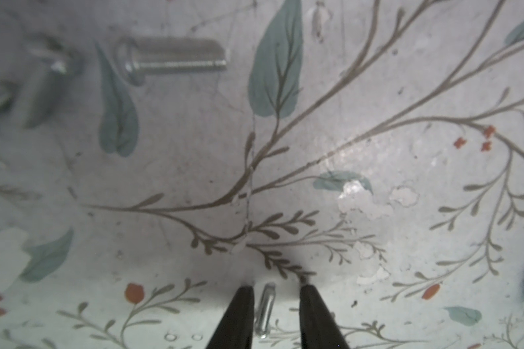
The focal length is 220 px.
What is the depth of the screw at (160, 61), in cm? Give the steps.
Actual size ≈ 2.7 cm
Opposite edges: (115, 60), (226, 63)
Apparent size = √((226 - 115)² + (63 - 60)²) = 111 px
Distance = focal length · actual size / apparent size = 220 · 2.7 / 111 = 5.4 cm
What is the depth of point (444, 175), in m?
0.079
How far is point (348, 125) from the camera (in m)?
0.068
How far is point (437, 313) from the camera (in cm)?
11.6
